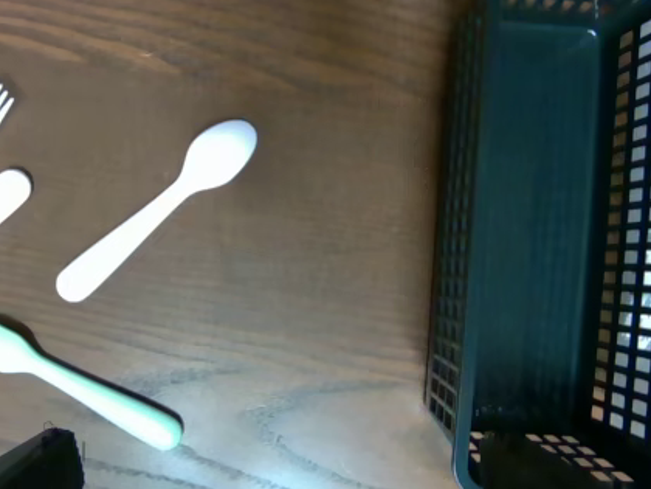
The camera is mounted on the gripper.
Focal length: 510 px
Gripper-to-white spoon located at [223, 146] alignment offset, please. I need it in cm. Just the number. Count right and up as positive. -3.1, +0.7
Gripper-to-black basket located at [591, 104] alignment offset, please. I need it in cm. Just the number. Positive means right and up. +20.9, +3.0
Would the hand remain short of the white spoon located at [223, 146] following a 60 cm forward move along its axis? Reply YES or NO. NO
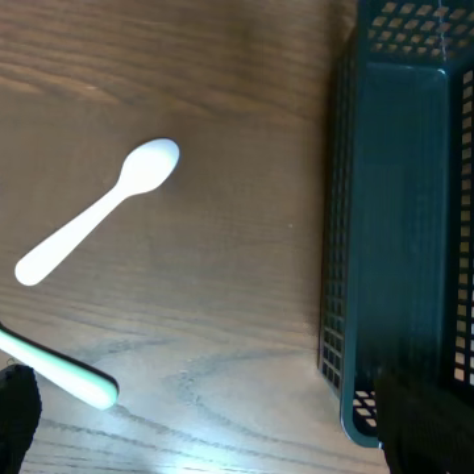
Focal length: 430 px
Would the hand remain short of the black basket located at [436, 254] following a 13 cm forward move along its axis? Reply YES or NO. YES
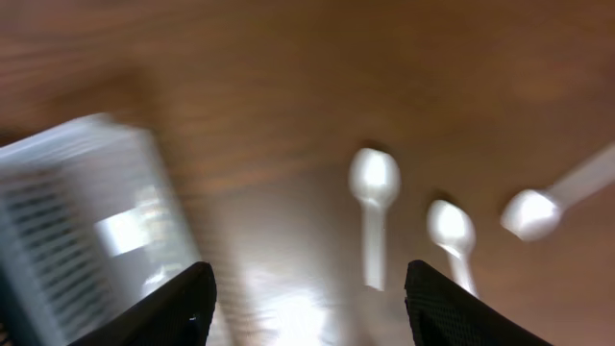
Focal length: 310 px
Would the hand remain short of the white plastic spoon located at [534, 210] following a 10 cm forward move along its axis? Reply YES or NO. YES
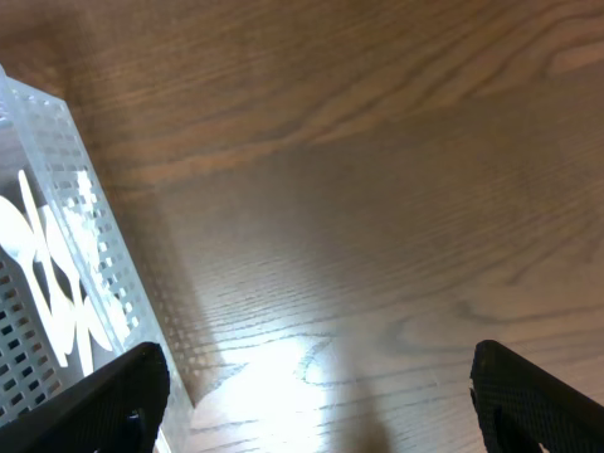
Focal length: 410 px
Would the hand remain short of the white spoon located at [9, 224] following a 10 cm forward move along its axis? Reply YES or NO. YES
